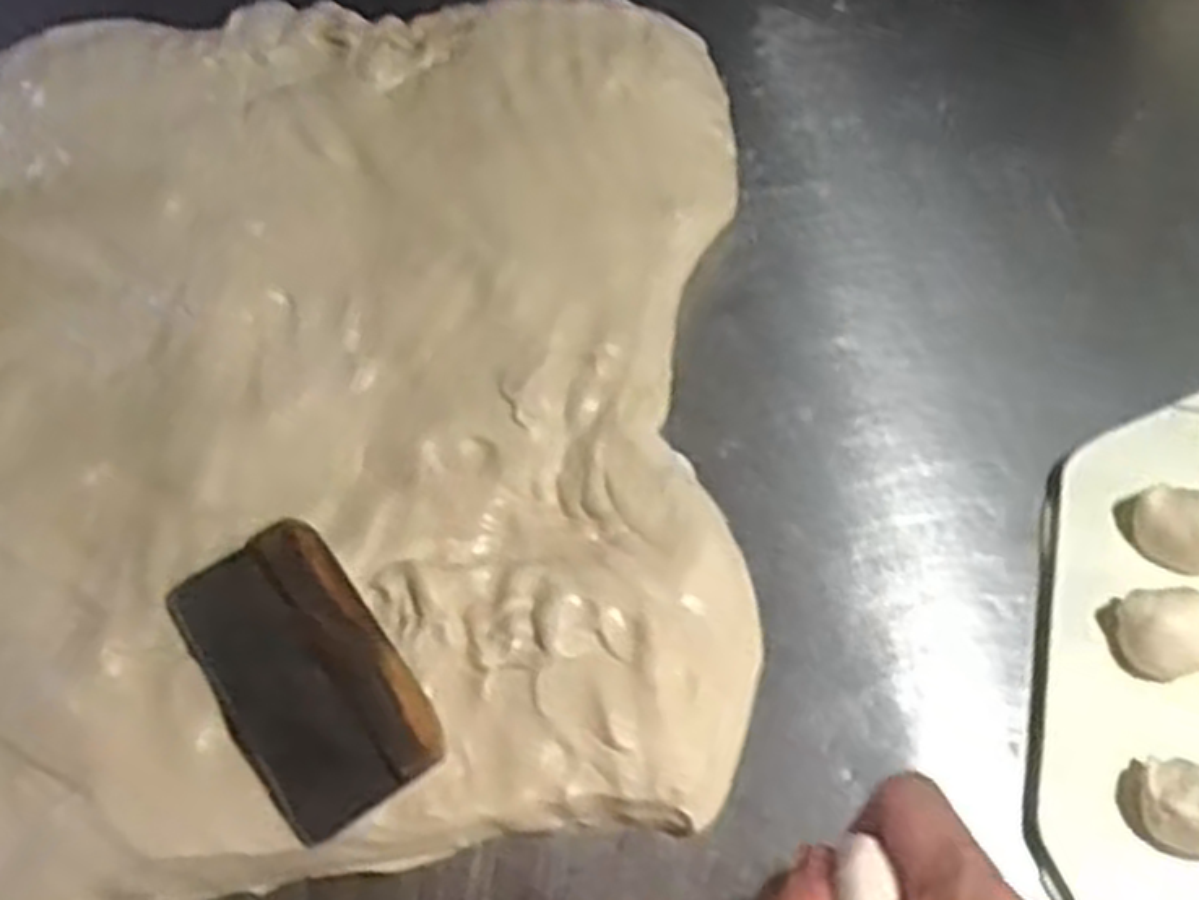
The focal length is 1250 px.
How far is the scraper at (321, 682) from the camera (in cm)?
59.3
